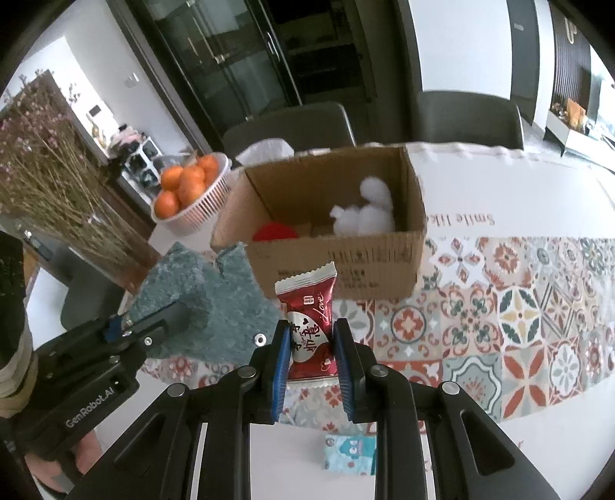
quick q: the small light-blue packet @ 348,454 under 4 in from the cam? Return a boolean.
false
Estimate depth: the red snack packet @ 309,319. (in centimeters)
roughly 11.3 cm
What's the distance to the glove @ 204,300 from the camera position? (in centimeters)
roughly 14.8 cm
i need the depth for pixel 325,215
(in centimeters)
roughly 39.0 cm
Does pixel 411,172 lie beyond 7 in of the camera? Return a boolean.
true
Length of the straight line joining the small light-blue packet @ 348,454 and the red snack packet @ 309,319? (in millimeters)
roughly 216 mm
